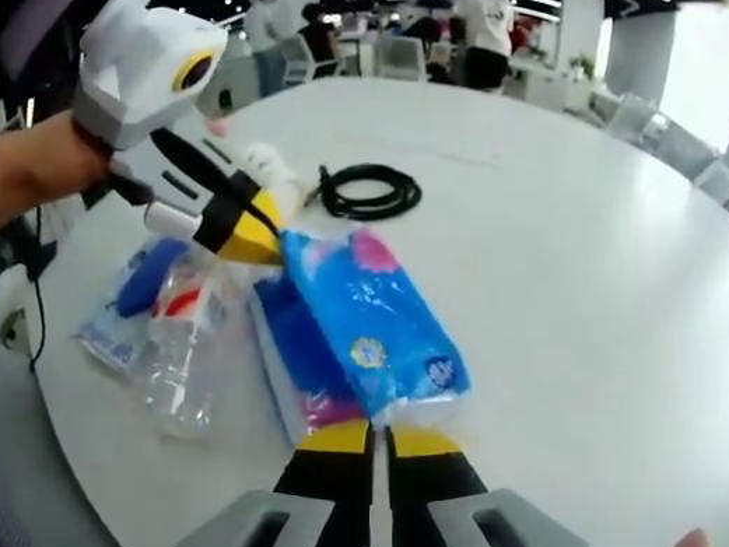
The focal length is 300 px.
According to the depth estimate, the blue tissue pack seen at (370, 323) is 16 cm from the camera.
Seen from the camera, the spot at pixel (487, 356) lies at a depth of 19 cm.
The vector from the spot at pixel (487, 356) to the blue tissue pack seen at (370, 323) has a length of 9 cm.
